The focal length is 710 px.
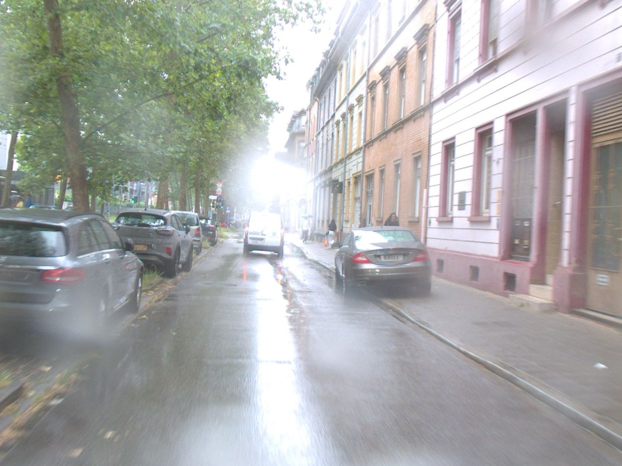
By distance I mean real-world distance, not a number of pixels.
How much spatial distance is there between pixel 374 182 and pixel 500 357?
21901mm

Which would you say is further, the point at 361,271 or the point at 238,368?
the point at 361,271

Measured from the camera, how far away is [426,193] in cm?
2070

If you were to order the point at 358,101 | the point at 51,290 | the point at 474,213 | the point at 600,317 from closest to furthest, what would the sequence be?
1. the point at 51,290
2. the point at 600,317
3. the point at 474,213
4. the point at 358,101

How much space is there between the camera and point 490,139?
16.5 metres

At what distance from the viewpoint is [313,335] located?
31.8 ft

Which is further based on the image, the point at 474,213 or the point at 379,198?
the point at 379,198

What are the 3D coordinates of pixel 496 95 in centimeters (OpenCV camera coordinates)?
(397, -282, 1546)

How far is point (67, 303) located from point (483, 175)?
11.5 meters

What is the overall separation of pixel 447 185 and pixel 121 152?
917cm

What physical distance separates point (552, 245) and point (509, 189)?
2.03m

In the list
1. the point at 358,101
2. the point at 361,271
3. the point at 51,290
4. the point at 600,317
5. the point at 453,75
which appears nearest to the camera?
the point at 51,290

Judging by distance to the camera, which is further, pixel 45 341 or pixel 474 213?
pixel 474 213

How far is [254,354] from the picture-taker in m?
8.09

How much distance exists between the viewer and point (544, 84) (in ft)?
42.5

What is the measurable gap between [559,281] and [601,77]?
3148 mm

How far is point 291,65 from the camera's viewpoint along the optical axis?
15.3m

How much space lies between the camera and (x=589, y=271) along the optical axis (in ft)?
37.3

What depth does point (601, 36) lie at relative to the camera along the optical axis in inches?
431

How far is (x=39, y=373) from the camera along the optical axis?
6.71 meters

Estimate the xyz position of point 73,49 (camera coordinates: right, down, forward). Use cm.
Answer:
(-519, -384, 1529)

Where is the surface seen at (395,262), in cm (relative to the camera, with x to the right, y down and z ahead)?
(168, 57, 1440)

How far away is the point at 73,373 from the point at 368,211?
1032 inches
